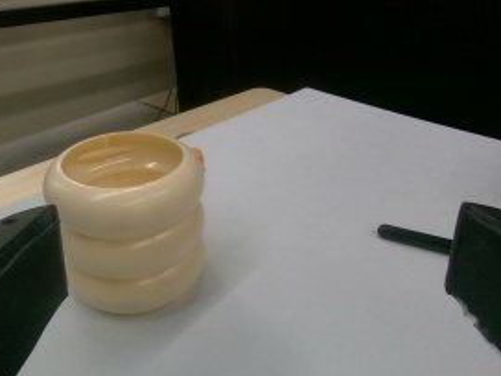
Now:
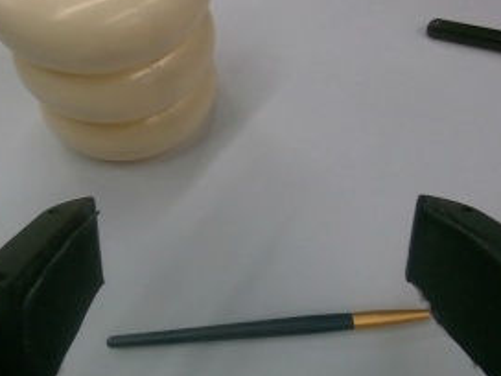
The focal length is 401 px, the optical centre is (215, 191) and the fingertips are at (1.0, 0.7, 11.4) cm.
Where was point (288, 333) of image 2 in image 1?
out of view
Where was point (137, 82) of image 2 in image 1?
[139, 249]
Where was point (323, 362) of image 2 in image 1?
out of view
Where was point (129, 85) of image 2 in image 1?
[133, 250]
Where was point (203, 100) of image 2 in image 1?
[191, 270]
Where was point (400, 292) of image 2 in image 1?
out of view
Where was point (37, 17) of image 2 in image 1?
[80, 199]
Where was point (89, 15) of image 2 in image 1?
[114, 200]
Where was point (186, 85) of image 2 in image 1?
[178, 256]
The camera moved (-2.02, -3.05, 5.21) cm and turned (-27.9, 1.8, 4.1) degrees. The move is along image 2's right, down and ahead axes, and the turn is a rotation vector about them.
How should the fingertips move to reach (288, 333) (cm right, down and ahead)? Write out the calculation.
Same point in image 1: out of view, so can't triangulate
Depth ≈ 18.0 cm
Right of the camera = (x - centre x) * depth / focal length = (288 - 215) * 18.0 / 401 = 3.3 cm
Down from the camera = (y - centre y) * depth / focal length = (333 - 191) * 18.0 / 401 = 6.4 cm
Offset = (right, down, depth) - fingertips = (3.3, 6.4, 18.0) - (1.0, 0.7, 11.4) = (2.3, 5.7, 6.6) cm
Between the fingers? no
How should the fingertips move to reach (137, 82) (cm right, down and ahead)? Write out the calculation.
Same point in image 1: (139, 249)
Lens distortion: small
Without the rotation = (139, 249) rotated by (27.9, -1.8, -4.1) degrees = (119, 54)
Shift in y = 54 - 82 = -28 px
Pixels from centre = 54 - 191 = -137 px
Depth = (focal length * move down - pixels from centre * move ahead) / shift = (401 * (-3.05) - (-137) * 5.21) / (-28) = (-1223.05 - (-713.77)) / (-28) = -509.28 / (-28) = 18.2 cm
Right of the camera = (x - centre x) * depth / focal length = (137 - 215) * 18.2 / 401 = -3.5 cm
Down from the camera = (y - centre y) * depth / focal length = (82 - 191) * 18.2 / 401 = -4.9 cm
Offset = (right, down, depth) - fingertips = (-3.5, -4.9, 18.2) - (1.0, 0.7, 11.4) = (-4.5, -5.6, 6.8) cm
Between the fingers? no
